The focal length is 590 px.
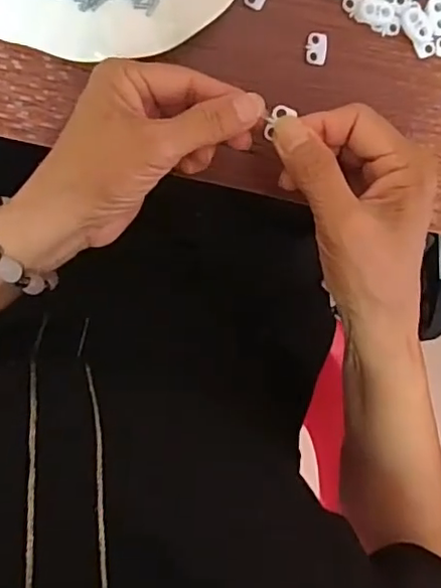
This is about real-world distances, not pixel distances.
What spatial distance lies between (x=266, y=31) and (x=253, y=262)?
0.164 meters

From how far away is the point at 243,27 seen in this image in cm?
33.6

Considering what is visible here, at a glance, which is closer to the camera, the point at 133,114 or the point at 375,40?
the point at 133,114

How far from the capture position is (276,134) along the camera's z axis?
28.9 centimetres

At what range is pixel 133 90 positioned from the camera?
0.281m

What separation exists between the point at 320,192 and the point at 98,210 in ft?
0.345

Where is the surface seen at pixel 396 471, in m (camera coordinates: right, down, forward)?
(0.102, 0.100, 0.359)

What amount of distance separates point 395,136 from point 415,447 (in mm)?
178

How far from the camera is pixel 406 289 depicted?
0.981 ft

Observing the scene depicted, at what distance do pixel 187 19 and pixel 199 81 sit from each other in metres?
0.056

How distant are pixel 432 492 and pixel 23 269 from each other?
269 mm

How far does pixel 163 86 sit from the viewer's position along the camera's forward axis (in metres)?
0.287

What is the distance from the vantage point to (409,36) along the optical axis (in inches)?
13.68

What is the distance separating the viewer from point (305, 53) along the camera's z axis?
0.345 metres

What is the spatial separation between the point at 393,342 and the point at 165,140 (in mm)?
155

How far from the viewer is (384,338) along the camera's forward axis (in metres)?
0.308

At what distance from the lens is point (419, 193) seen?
0.283m

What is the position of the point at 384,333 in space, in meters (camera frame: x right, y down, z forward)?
(0.083, 0.019, 0.306)

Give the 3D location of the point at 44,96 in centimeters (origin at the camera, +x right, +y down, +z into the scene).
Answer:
(-10.5, -11.9, 34.1)
